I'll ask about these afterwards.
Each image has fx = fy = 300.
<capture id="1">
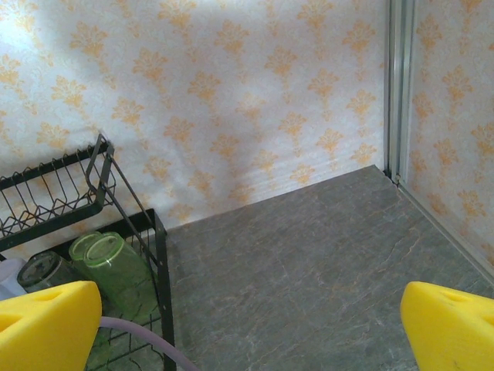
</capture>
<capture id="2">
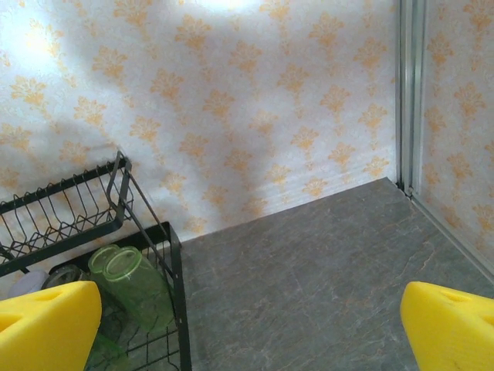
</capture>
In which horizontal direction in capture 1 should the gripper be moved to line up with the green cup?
left
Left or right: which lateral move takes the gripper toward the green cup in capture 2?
left
